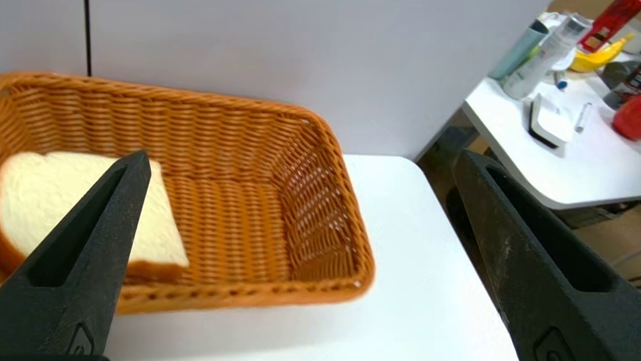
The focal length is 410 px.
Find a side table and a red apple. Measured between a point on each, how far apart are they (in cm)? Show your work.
Side table: at (569, 164), depth ~ 64.8 cm
Red apple: at (638, 117), depth ~ 74.6 cm
Difference in the image plane ~ 22.1 cm
Depth difference = 74.6 - 64.8 = 9.8 cm
Straight-line distance = sqrt(difference in the image plane**2 + depth difference**2) = sqrt(22.1**2 + 9.8**2) = 24.2 cm
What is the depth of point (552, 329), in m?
0.075
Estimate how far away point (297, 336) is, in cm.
34.5
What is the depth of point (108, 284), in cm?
8.9
